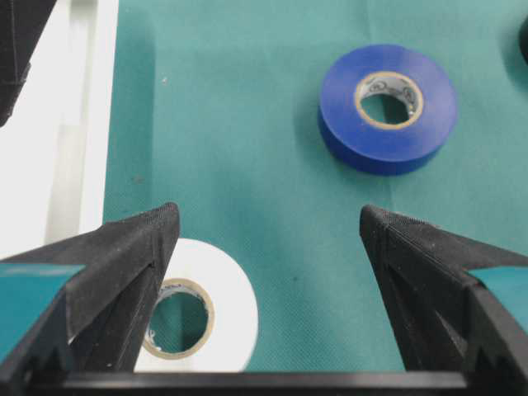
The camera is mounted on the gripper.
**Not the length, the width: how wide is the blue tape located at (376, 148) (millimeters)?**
I'd put it at 73 millimeters.

